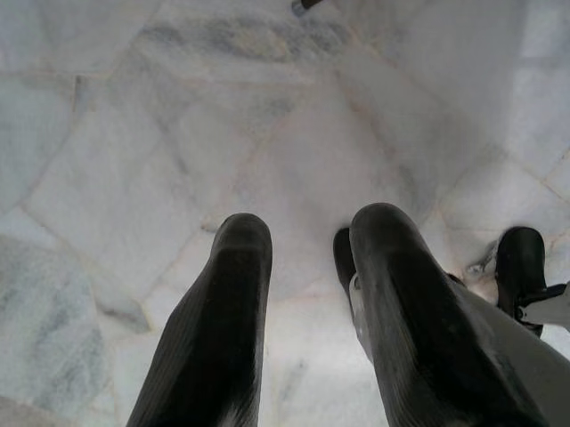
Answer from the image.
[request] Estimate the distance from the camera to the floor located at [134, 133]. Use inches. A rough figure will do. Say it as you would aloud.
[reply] twenty-seven inches
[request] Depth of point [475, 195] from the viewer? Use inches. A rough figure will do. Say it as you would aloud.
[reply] twenty-four inches
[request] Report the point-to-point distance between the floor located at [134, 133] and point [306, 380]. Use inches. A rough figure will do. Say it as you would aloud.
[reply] twenty-two inches
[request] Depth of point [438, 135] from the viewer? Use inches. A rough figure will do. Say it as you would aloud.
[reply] twenty-four inches
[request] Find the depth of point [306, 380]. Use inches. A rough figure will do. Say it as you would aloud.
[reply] twenty-six inches
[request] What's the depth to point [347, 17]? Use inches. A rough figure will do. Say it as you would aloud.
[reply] twenty-five inches
